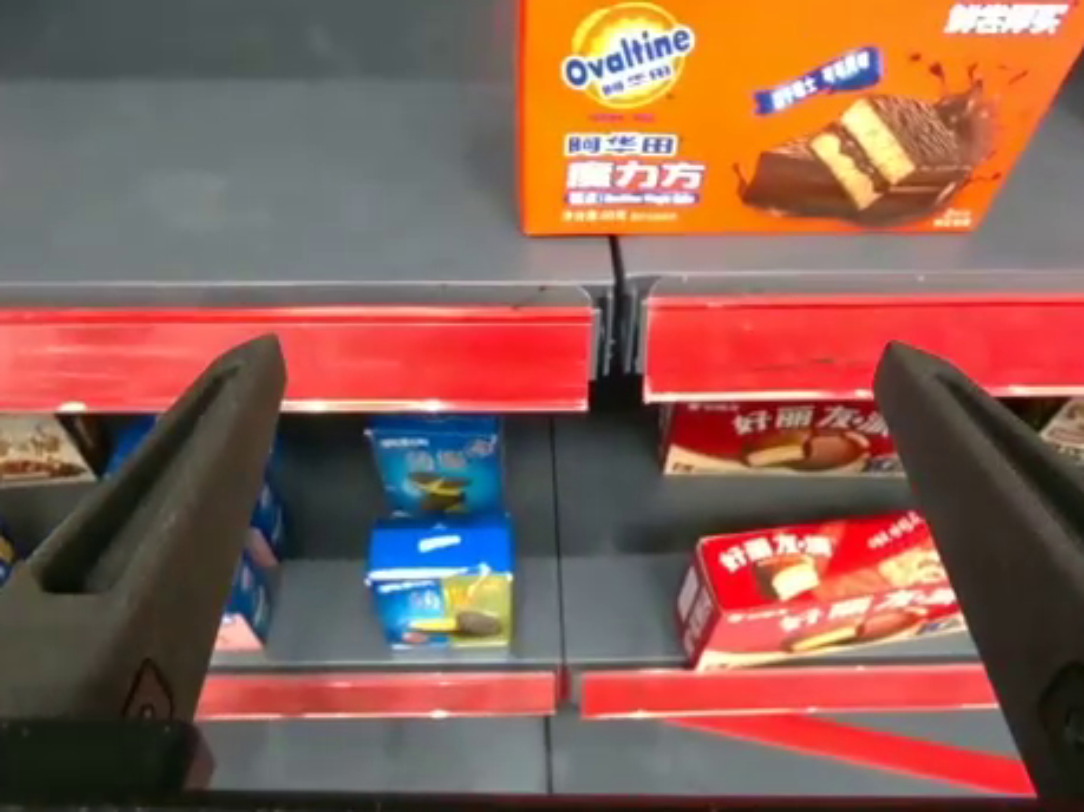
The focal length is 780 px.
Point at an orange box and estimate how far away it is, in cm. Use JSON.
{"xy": [761, 95], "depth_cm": 25.9}
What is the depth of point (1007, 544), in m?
0.093
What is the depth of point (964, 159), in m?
0.274
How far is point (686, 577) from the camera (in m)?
0.602
